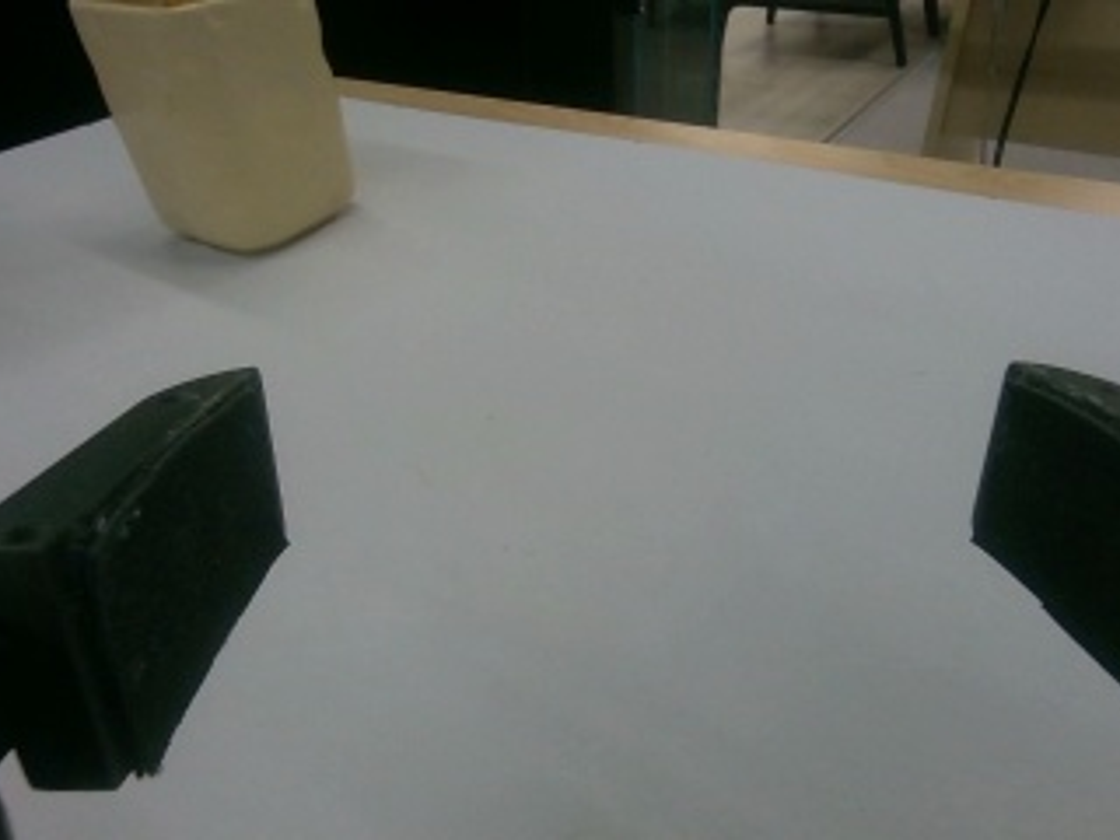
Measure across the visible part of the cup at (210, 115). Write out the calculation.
Real size: about 10.0 cm
Endpoints: (125, 138), (335, 83)
Size in the image = sqrt((335 - 125)^2 + (138 - 83)^2) = 217 px
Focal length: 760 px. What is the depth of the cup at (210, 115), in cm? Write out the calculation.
Distance = focal length * real size / size in the image = 760 * 10.0 / 217 = 35.0 cm
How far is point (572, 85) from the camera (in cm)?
151.4
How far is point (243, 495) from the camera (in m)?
0.08
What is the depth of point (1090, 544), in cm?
7.7
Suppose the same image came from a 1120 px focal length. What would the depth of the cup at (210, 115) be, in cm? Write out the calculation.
Distance = focal length * real size / size in the image = 1120 * 10.0 / 217 = 51.6 cm
